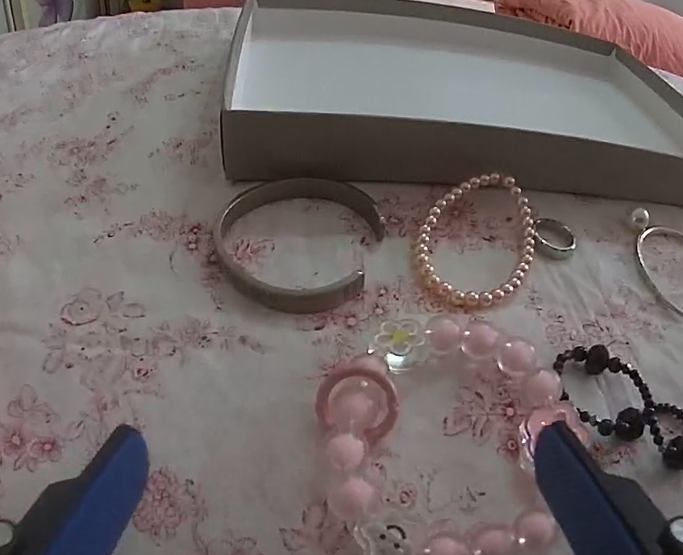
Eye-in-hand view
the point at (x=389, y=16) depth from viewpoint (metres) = 0.348
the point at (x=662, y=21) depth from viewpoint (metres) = 1.065
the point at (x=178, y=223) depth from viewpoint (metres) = 0.190
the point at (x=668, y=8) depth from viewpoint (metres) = 2.100
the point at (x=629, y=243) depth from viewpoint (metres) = 0.214
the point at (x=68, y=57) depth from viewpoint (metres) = 0.313
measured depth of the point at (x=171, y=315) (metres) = 0.159
